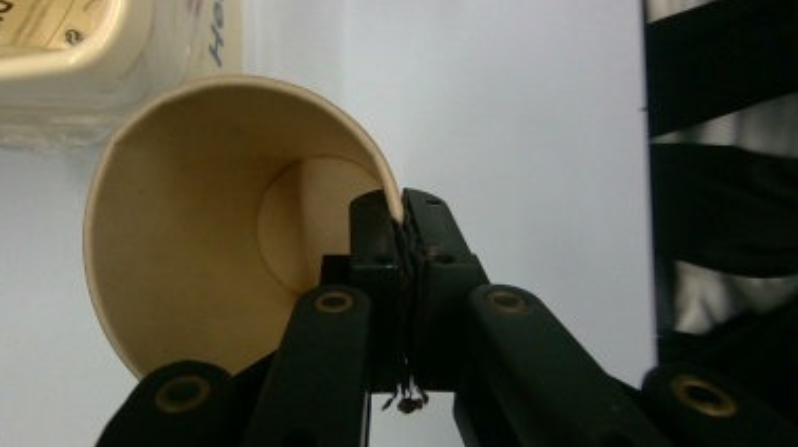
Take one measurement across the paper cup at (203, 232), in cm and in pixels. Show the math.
Actual size ≈ 7.5 cm
Endpoints: (106, 332), (331, 103)
Apparent size = √((331 - 106)² + (332 - 103)²) = 321 px
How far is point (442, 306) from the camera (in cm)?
8.1
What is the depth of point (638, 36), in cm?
28.7
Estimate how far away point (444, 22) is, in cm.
30.0
